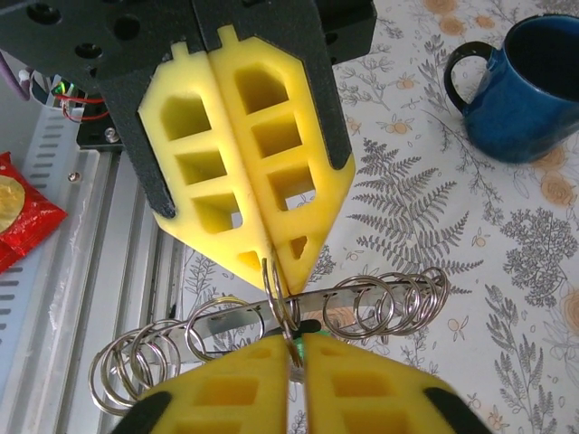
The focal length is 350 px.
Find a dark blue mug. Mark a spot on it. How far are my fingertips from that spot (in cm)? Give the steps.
Where the fingertips would meet: at (296, 351), depth ≈ 9.3 cm
Dark blue mug: at (523, 108), depth ≈ 25.9 cm
Ahead = object depth − fingertip depth = 25.9 − 9.3 = 16.6 cm
Right of the fingertips ≈ 17.0 cm
Down from the fingertips ≈ -11.5 cm
Straight-line distance = √(ahead² + right² + down²) = √(16.6² + 17.0² + (-11.5)²) = 26.4 cm
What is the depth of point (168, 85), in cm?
8.1
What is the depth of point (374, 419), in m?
0.059
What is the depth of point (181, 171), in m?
0.085
